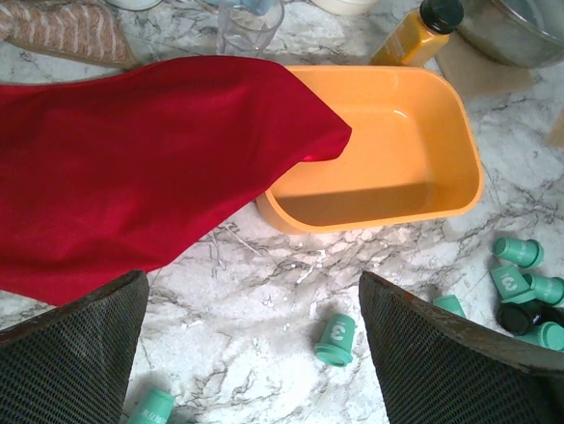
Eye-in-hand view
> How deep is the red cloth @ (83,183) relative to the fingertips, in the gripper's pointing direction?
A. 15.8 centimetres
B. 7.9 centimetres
A. 15.8 centimetres
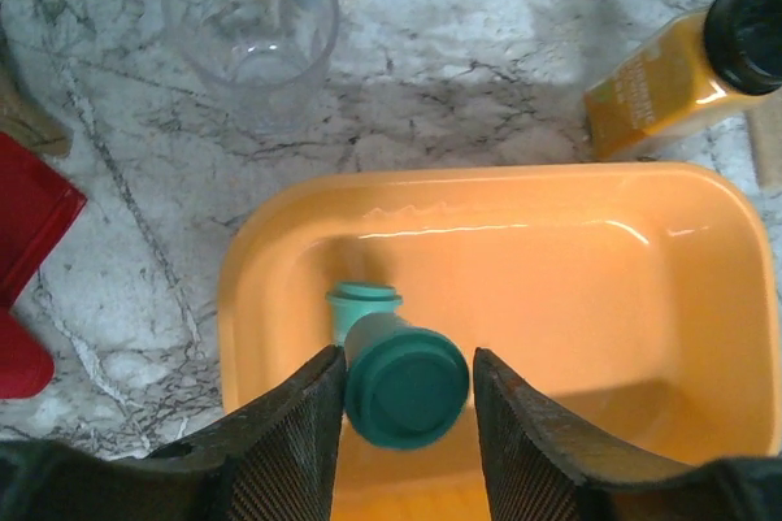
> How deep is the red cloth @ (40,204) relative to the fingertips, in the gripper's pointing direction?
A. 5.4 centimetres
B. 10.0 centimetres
B. 10.0 centimetres
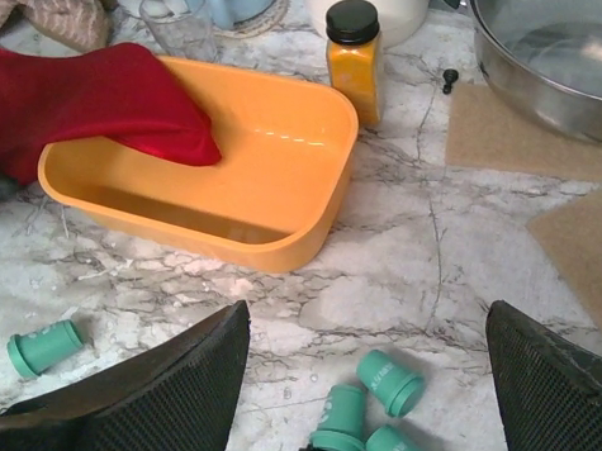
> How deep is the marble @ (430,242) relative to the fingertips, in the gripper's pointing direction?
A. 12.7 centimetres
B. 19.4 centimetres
B. 19.4 centimetres
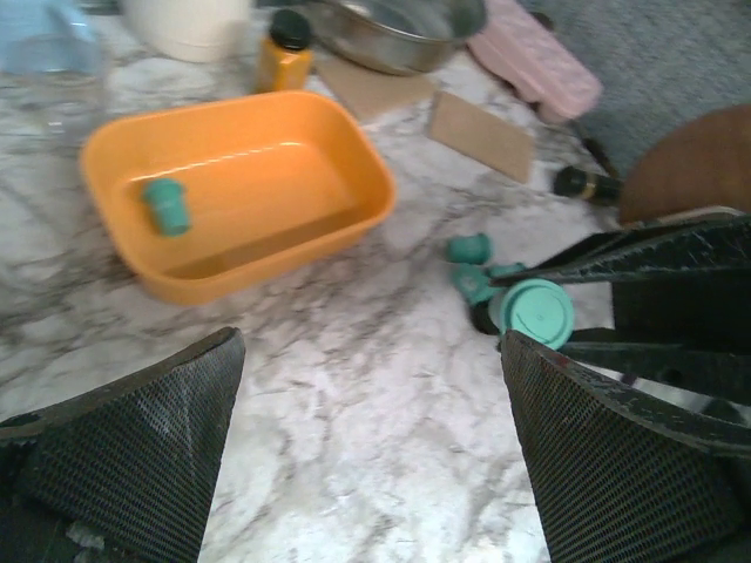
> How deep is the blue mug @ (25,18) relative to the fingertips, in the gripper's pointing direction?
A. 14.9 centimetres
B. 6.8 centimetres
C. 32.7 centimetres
C. 32.7 centimetres
